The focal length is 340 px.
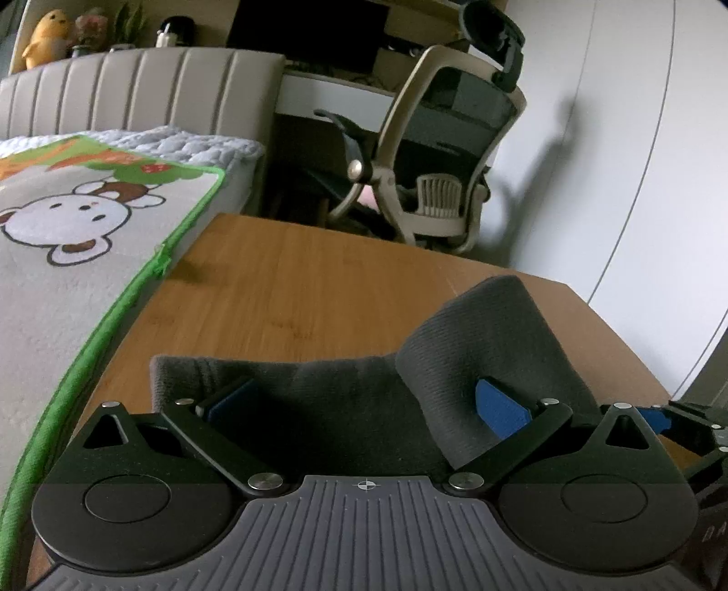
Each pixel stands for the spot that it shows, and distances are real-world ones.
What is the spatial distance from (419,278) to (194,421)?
298mm

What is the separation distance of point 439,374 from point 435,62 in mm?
745

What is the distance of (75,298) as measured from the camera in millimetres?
175

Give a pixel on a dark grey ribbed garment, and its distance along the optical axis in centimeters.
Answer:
(346,400), 16.3 centimeters

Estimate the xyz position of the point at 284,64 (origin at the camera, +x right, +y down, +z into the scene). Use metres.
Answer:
(-0.290, -0.839, 0.972)

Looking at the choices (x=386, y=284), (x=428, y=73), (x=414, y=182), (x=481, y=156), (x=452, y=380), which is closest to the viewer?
(x=452, y=380)

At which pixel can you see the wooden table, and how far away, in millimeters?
(319, 291), 281 millimeters

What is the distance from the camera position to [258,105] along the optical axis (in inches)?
39.17

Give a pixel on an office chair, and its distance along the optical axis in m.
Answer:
(437, 150), 0.877 m

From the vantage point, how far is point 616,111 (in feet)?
2.19

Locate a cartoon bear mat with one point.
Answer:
(68, 218)

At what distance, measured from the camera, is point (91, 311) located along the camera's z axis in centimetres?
17.3

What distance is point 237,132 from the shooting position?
1.02 meters

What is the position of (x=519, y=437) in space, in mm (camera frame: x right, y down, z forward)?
(38, 34, 74)

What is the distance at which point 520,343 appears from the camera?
0.15 meters

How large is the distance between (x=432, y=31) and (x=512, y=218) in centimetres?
110.4

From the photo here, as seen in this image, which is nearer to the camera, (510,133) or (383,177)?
(383,177)

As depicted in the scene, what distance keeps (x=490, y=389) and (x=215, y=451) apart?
9.6 cm

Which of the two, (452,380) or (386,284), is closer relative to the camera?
(452,380)

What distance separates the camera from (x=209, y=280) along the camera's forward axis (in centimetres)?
25.2

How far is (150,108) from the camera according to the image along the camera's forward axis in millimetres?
894
